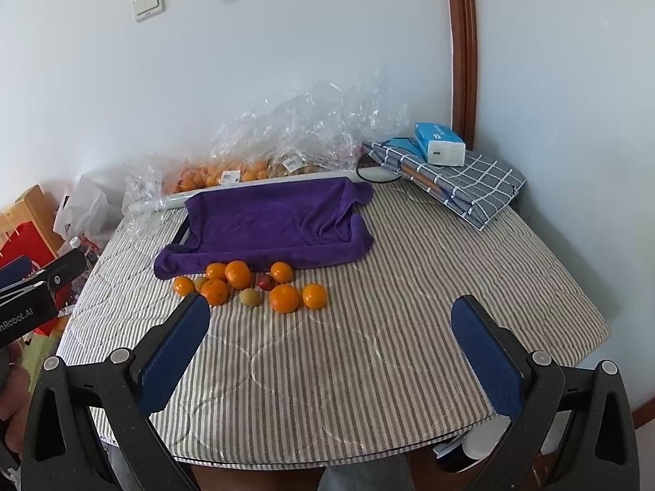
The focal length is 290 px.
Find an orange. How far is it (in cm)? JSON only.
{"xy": [285, 296], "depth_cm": 36.0}
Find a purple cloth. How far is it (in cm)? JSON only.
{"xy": [300, 223], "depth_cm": 50.8}
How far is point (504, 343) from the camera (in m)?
0.072
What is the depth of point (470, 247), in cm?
42.7
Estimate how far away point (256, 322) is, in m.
0.353
